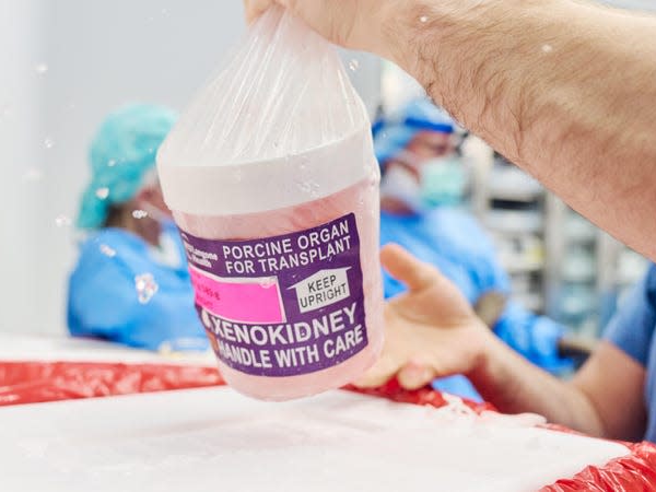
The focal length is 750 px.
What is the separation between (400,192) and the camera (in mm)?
2523

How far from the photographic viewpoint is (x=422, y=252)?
2.47 m

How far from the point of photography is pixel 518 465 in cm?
57

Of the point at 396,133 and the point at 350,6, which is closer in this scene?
the point at 350,6

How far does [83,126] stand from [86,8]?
2.03 ft

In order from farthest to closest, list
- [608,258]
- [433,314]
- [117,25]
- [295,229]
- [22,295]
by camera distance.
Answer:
[608,258]
[22,295]
[117,25]
[433,314]
[295,229]

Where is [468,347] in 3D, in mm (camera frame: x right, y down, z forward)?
(188, 135, 1009)

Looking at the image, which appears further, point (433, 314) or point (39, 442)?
point (433, 314)

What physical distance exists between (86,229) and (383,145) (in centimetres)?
99

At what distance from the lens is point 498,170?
4922 millimetres

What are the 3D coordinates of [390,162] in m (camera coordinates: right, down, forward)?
(0.21, -0.28, 2.54)

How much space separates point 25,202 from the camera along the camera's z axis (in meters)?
2.88

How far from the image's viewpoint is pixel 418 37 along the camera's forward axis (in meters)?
0.55

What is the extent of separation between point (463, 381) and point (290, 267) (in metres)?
1.44

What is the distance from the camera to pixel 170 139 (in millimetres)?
660

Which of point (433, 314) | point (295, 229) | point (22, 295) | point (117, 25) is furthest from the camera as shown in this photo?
point (22, 295)

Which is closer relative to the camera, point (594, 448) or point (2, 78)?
point (594, 448)

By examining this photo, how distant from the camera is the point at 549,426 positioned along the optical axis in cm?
71

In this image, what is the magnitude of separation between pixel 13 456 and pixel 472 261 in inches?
82.2

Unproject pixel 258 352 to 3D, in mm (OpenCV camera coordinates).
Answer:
(-57, 87, 615)

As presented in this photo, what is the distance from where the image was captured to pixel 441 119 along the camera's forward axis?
8.00ft

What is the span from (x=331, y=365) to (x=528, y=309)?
4.69 metres

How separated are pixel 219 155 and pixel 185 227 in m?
0.07
